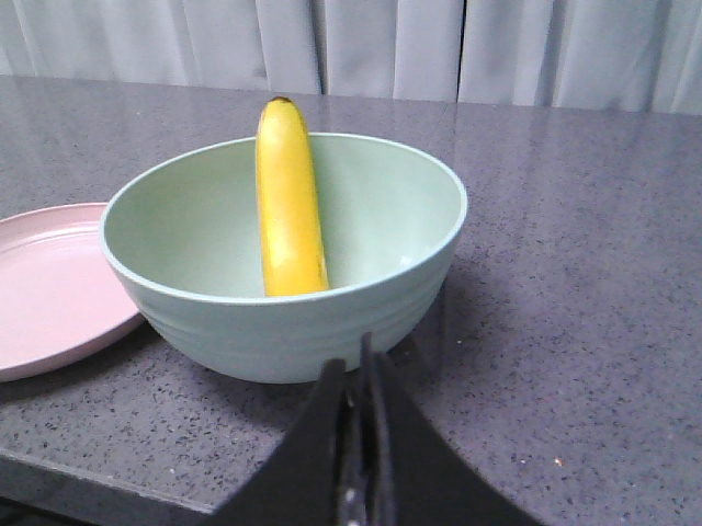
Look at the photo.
### Figure out whether the spot at <378, 290> or the spot at <568, 391> is nearer the camera.
the spot at <378, 290>

### Compared with the spot at <547, 190>, is the spot at <568, 32> closer to the camera?
no

### Range to the spot at <429, 491>? Round it.
~3 inches

### camera to the spot at <701, 265> distance pls
Round it.
~16 inches

### i need the depth for the spot at <157, 133>
Round it.
~27 inches

### distance from the spot at <547, 190> to the spot at <378, 290>? Round it.
~13 inches

### Not the pixel distance, the real one: how far is the spot at <429, 491> from the spot at <568, 32>? Round it.
~29 inches

